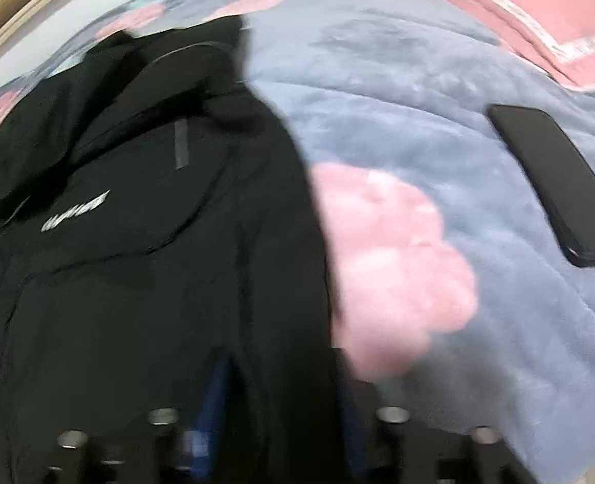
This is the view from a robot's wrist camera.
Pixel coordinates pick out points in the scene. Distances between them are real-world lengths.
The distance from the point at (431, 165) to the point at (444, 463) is 0.169 meters.
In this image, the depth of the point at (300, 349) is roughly 0.122 meters.
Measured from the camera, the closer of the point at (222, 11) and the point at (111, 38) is the point at (111, 38).
